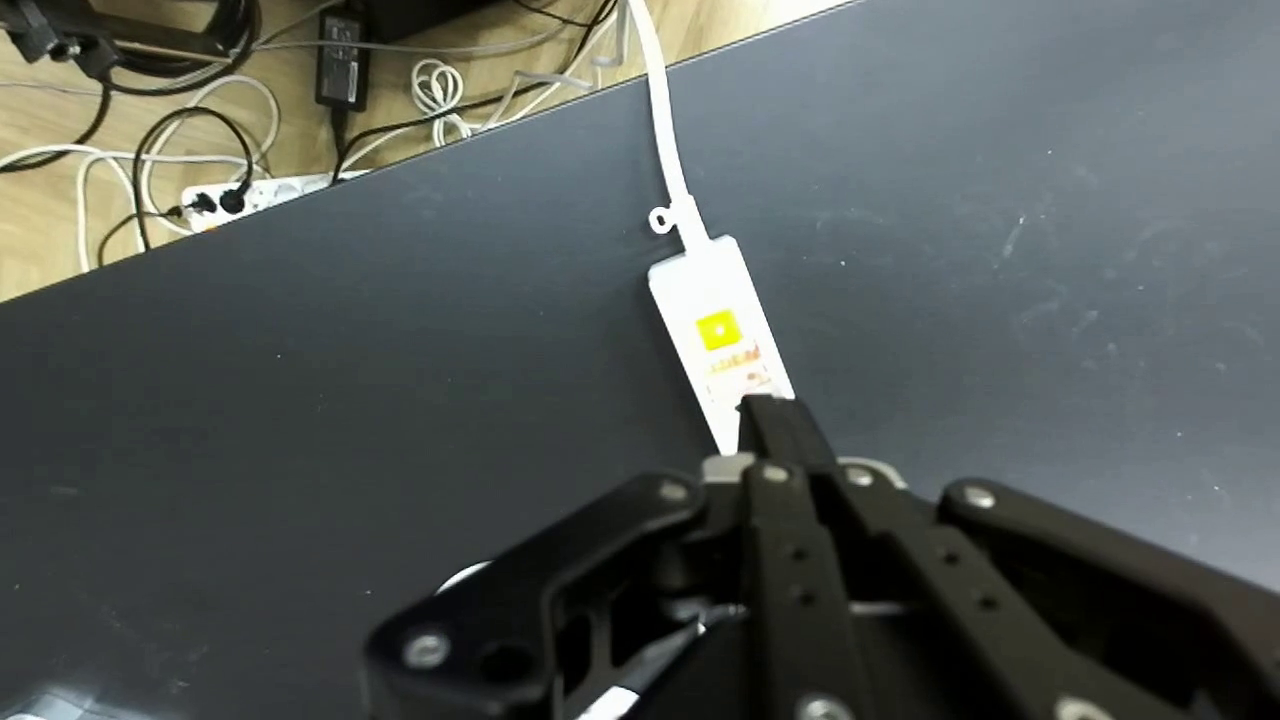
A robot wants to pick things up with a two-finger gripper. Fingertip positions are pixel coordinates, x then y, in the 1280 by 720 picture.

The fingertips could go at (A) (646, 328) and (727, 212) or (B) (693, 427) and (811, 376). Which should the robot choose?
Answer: A

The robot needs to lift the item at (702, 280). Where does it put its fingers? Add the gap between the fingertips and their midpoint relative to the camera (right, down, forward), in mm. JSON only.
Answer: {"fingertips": [[633, 283], [752, 234]], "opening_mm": 70, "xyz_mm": [26, -58, 402]}

